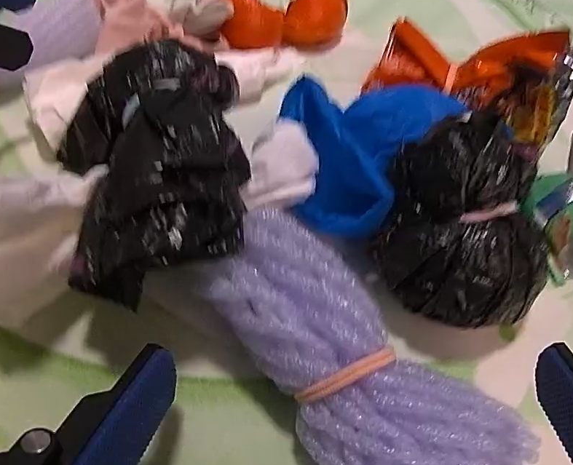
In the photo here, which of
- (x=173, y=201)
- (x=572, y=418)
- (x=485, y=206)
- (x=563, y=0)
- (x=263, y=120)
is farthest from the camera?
(x=563, y=0)

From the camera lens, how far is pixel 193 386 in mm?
141

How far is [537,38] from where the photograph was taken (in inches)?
8.11

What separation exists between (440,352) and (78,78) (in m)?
0.206

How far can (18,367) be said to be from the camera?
134 millimetres

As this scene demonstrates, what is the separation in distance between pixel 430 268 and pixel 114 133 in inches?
4.90

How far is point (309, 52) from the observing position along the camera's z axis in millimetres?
289

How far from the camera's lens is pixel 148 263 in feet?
0.388

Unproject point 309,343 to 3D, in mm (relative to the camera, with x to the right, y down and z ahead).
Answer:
(6, 30, 121)

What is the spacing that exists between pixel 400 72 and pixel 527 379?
0.183 meters

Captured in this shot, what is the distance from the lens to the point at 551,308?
175 mm

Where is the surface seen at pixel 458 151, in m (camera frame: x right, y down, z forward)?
(0.061, -0.029, 0.151)

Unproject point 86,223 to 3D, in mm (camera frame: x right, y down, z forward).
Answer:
(-61, -2, 126)

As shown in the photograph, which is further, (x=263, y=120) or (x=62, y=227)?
(x=263, y=120)

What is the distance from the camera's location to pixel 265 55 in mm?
254

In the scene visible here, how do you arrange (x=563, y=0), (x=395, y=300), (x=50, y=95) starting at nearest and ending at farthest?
(x=395, y=300), (x=50, y=95), (x=563, y=0)

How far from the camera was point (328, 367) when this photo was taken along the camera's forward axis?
0.390ft

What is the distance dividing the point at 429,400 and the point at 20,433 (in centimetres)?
13.4

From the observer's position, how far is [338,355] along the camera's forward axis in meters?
0.120

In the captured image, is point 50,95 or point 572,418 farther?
point 50,95

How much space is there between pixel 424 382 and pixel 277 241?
0.060 meters

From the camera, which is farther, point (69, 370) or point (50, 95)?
point (50, 95)

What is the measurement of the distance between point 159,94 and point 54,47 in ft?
0.371
